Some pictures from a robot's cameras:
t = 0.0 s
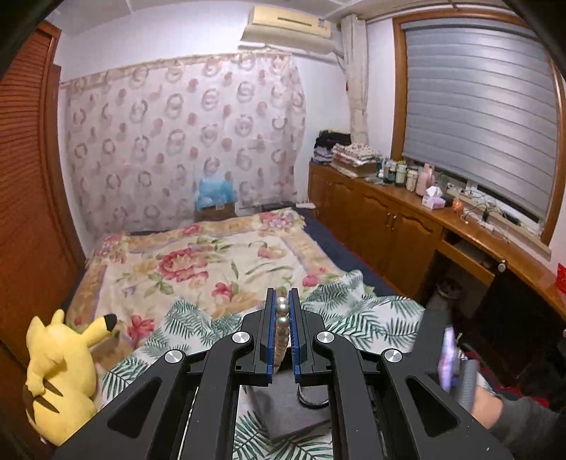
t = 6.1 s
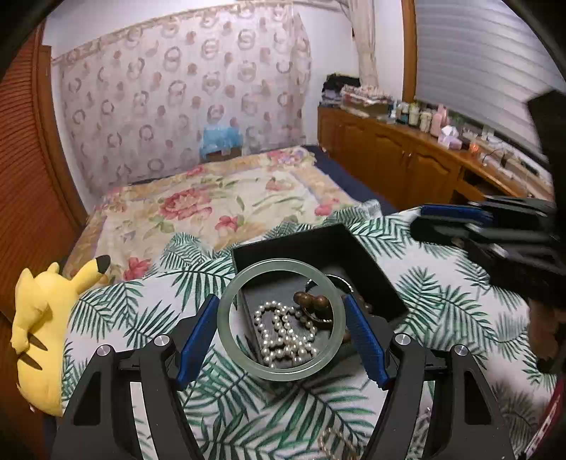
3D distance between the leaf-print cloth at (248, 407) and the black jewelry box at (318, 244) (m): 0.19
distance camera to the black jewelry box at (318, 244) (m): 0.24
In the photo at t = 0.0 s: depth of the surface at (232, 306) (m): 0.79
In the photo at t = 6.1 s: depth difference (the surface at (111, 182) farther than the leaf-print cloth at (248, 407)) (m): 1.37
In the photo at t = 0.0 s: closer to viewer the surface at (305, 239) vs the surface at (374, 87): surface at (305, 239)
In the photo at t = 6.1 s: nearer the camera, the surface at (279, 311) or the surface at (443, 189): surface at (279, 311)
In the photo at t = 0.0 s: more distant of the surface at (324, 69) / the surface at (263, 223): surface at (324, 69)
